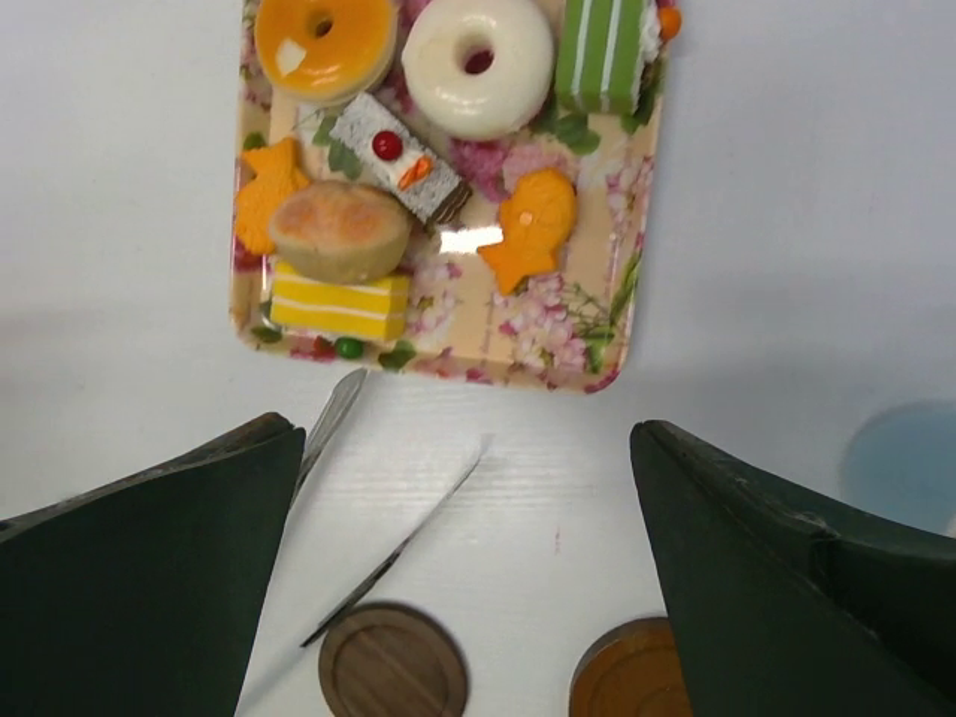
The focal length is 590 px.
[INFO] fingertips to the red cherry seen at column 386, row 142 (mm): 159
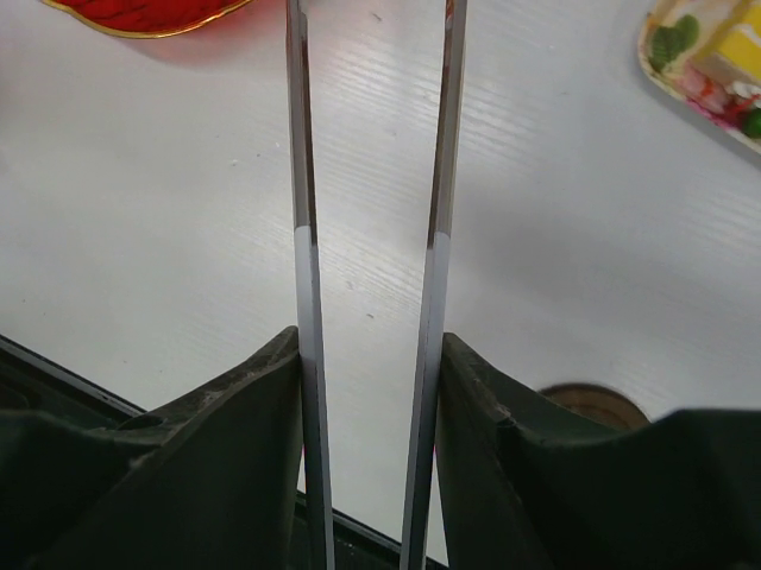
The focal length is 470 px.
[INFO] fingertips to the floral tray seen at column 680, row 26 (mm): 217
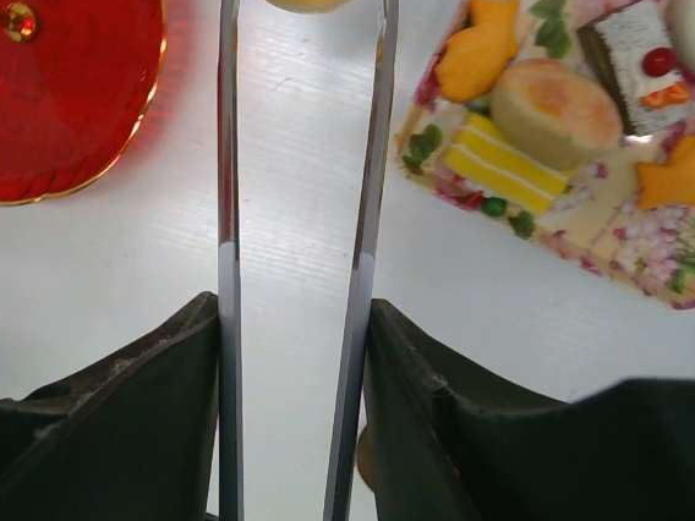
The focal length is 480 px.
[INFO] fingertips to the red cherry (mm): 216
